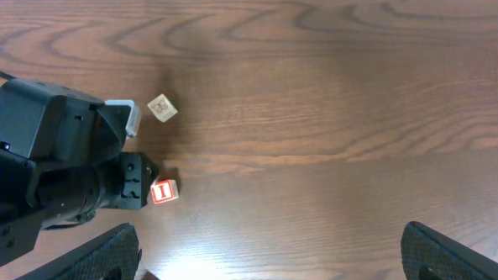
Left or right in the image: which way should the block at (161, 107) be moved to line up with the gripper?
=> right
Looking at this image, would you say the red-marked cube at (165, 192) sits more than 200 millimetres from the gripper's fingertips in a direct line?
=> yes
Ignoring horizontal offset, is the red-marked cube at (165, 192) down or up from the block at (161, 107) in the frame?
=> down
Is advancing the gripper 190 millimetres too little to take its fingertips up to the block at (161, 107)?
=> yes
